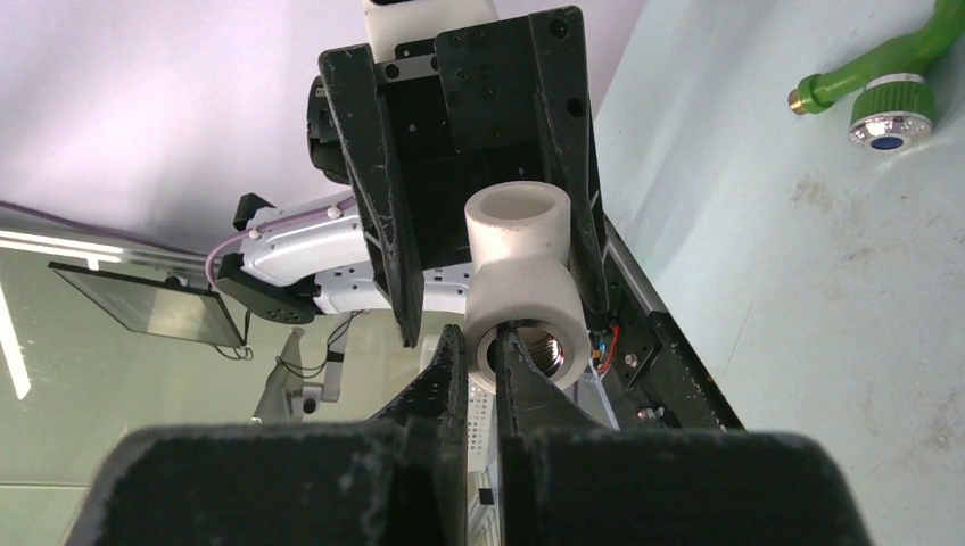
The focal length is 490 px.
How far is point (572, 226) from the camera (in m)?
0.168
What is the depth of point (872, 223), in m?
0.308
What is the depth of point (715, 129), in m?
0.464
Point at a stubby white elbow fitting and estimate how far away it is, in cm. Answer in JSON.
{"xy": [524, 295], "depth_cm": 13.3}
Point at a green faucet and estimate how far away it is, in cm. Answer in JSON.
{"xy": [892, 114], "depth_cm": 27.3}
